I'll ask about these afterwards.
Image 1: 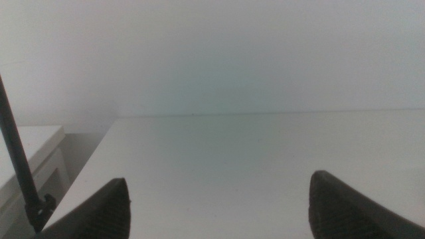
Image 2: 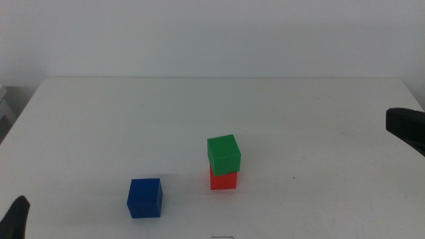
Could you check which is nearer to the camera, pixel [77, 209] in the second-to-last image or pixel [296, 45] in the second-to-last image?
pixel [77, 209] in the second-to-last image
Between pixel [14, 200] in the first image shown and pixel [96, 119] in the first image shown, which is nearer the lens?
pixel [14, 200] in the first image shown
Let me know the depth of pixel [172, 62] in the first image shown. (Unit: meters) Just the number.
0.610
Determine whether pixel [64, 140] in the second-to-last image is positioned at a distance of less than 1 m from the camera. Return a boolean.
true
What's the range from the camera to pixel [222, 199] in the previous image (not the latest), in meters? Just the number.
0.412
